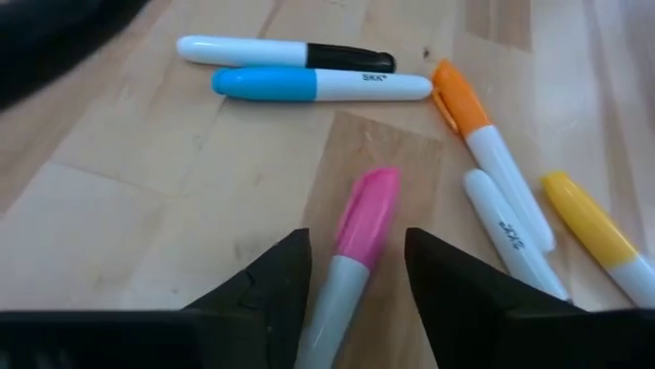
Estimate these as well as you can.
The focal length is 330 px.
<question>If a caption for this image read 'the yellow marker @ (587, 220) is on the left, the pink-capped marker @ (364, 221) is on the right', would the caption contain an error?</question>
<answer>Yes</answer>
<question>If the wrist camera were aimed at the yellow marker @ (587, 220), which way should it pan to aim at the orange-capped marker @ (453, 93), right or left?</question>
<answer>Left</answer>
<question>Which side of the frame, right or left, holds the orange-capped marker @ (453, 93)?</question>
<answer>Right</answer>
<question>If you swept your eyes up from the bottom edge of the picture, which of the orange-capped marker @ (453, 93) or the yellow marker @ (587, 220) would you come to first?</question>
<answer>The yellow marker</answer>
